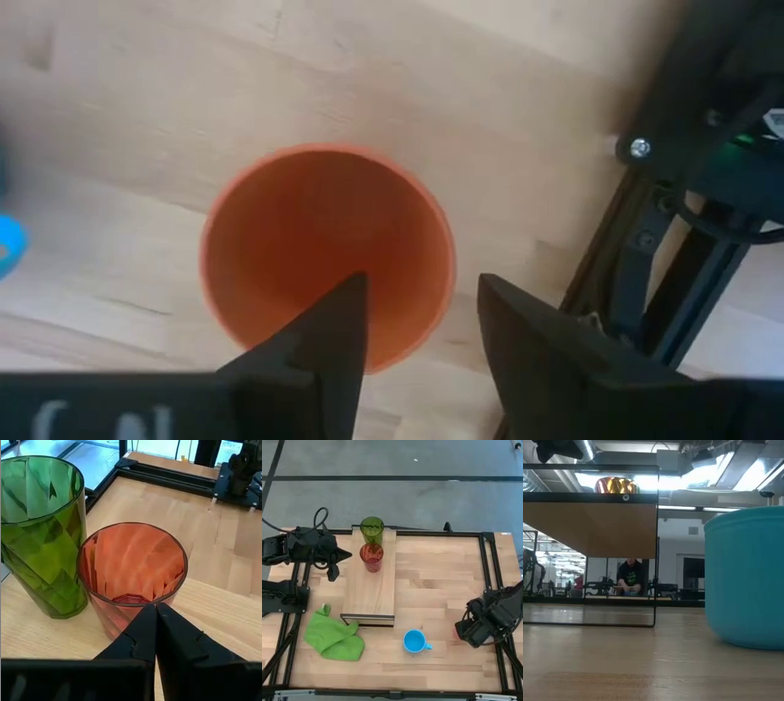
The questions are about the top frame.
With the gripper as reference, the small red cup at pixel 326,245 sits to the left.
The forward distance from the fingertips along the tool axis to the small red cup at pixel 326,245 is 0.087 metres.
